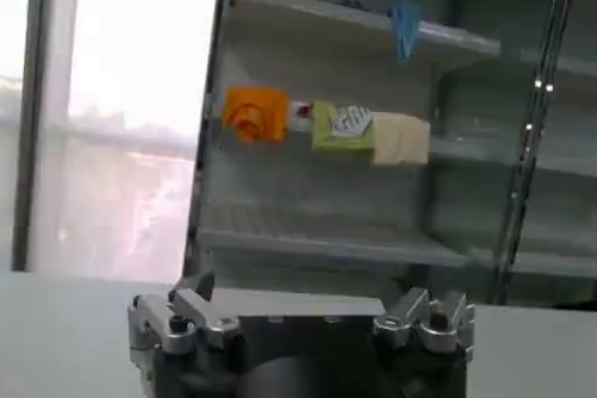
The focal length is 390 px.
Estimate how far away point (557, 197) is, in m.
1.762
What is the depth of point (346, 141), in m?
1.158
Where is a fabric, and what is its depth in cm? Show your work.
Location: (403, 132)
Edges: (401, 114), (401, 162)
Apparent size = 162 - 114 = 48 px
Real size: about 14.7 cm
Distance = focal length * real size / apparent size = 390 * 14.7 / 48 = 119.4 cm
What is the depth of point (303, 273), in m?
1.580
